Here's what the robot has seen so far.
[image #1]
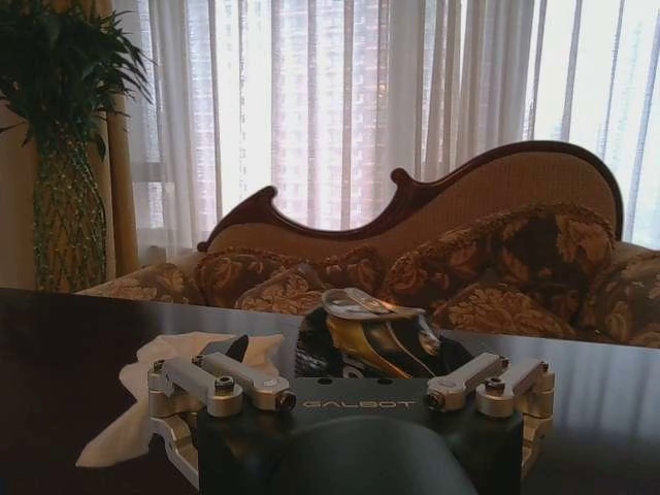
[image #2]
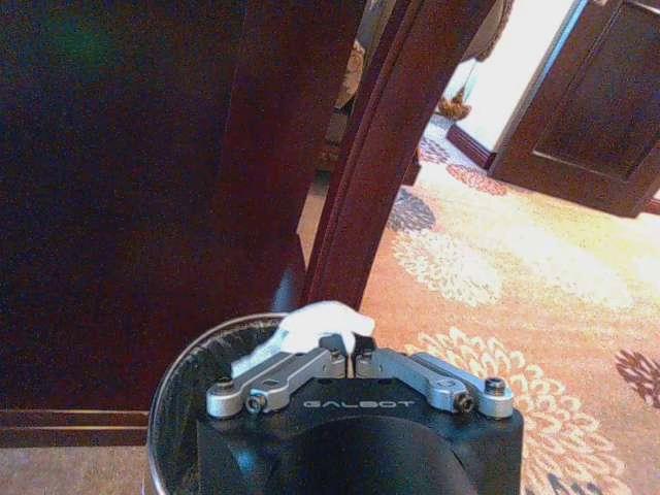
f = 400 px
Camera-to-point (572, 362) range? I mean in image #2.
approx. 0.93 m
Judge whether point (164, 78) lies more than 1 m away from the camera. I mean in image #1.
yes
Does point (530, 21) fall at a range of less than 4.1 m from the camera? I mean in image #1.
yes
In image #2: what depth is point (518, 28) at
approx. 1.90 m
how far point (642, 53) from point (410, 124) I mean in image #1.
approx. 1.08 m
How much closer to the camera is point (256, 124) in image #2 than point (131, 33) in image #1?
1.63 m
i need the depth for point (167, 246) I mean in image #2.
approx. 0.75 m
